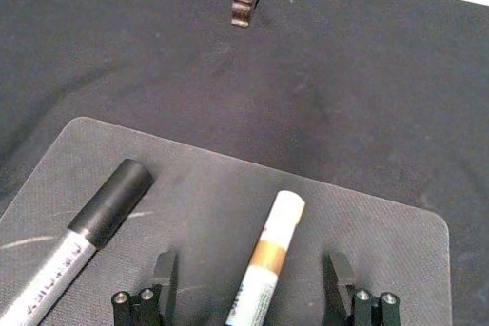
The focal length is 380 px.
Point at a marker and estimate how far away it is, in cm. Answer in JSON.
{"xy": [257, 288], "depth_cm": 16.5}
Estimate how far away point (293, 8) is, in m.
0.301
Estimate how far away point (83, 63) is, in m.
0.261
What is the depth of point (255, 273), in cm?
16.9
